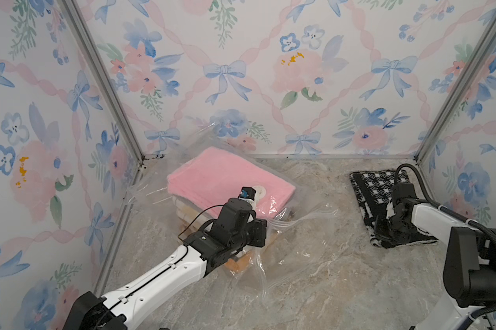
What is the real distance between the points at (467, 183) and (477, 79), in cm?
34.3
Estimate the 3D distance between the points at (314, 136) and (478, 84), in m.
0.56
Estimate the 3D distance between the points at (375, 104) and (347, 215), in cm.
42.0
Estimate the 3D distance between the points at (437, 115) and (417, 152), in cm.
19.1
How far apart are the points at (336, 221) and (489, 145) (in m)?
0.52
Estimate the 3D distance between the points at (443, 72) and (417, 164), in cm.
40.2
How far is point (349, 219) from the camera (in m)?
1.05
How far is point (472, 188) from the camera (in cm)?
97.2
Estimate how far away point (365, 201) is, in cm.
105.2
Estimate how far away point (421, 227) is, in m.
0.68
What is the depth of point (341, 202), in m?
1.10
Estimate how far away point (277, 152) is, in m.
1.26
